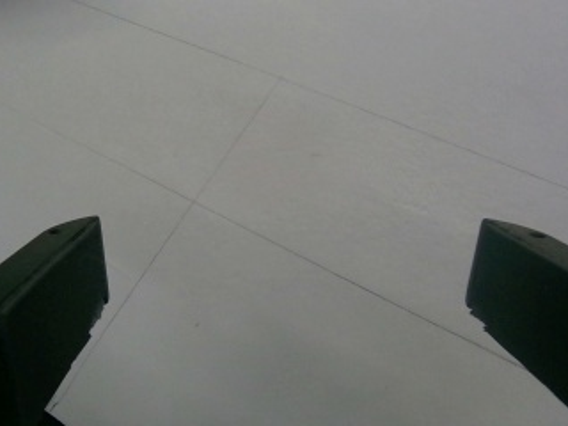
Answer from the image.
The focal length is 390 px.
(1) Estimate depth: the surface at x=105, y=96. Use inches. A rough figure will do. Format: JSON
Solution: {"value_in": 9}
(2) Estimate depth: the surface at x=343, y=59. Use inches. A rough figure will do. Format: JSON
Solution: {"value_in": 9}
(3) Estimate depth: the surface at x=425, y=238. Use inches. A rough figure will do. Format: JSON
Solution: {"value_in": 7}
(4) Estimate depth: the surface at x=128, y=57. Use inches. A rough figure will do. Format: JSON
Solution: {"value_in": 9}
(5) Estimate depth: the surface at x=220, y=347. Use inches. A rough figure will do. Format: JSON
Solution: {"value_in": 6}
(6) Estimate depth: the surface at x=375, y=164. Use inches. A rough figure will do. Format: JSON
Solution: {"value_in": 8}
